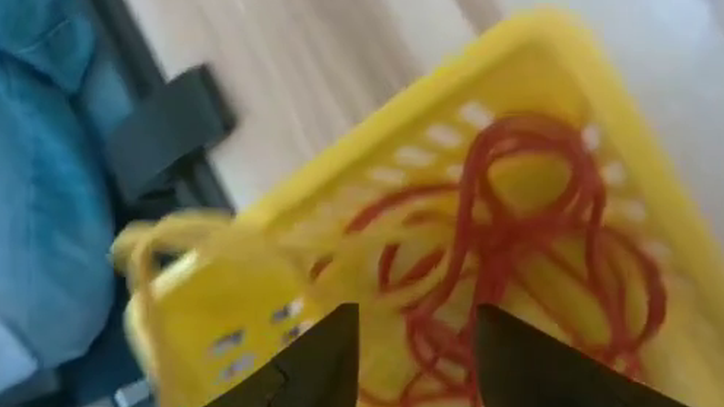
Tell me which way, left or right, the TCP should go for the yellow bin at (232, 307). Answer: left
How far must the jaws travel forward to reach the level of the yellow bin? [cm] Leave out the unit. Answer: 2
